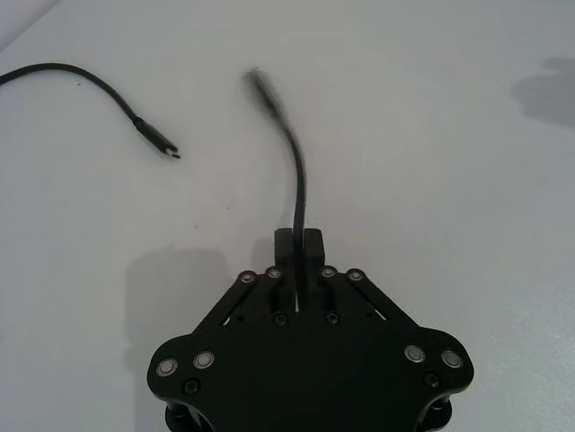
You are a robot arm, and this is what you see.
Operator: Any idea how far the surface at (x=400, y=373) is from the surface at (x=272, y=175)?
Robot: approx. 12.8 centimeters
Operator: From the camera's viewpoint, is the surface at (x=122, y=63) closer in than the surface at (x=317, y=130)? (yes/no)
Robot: no
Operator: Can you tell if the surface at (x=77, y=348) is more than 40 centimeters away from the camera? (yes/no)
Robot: no
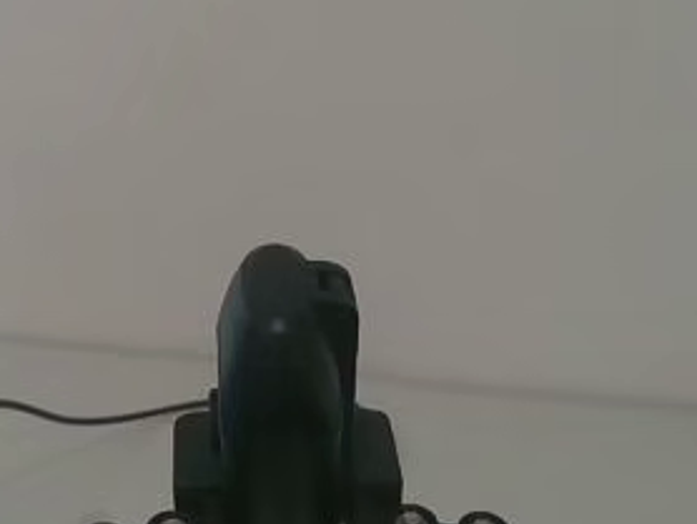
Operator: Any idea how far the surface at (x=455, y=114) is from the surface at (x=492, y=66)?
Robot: approx. 3.9 centimeters
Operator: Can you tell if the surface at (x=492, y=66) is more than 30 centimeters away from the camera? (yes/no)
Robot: yes
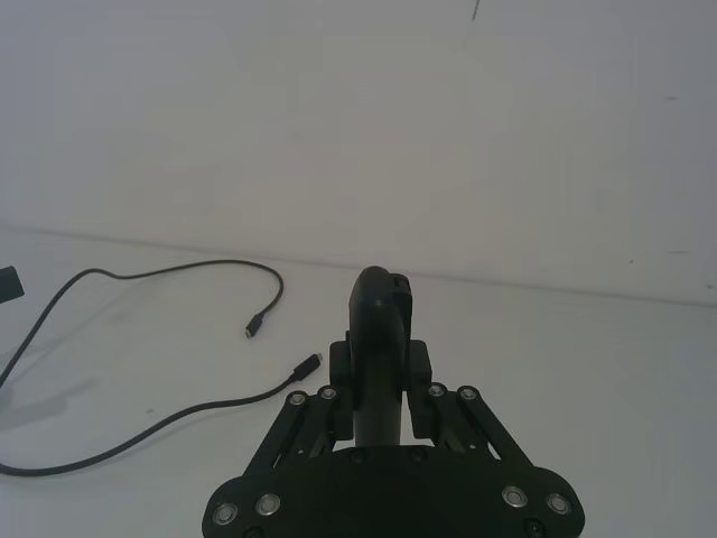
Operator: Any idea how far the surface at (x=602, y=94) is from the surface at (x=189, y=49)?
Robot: approx. 45.3 centimeters
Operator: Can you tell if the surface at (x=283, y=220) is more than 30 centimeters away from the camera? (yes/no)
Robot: yes
